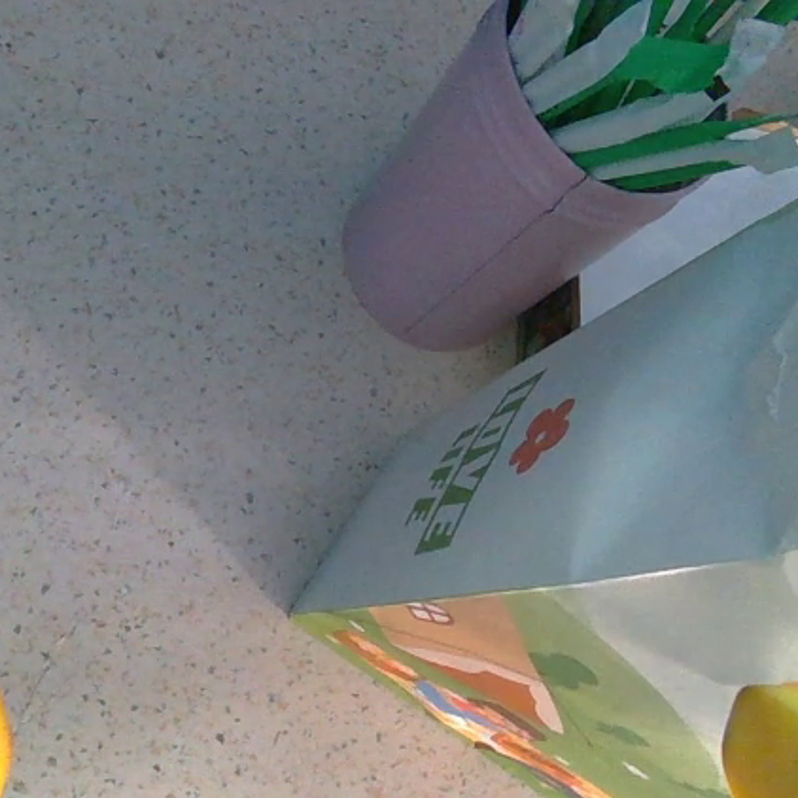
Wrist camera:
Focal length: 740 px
<question>Where in the image do you see the pink cup, and how far from the camera (in centimetres)?</question>
<answer>column 477, row 218, 29 centimetres</answer>
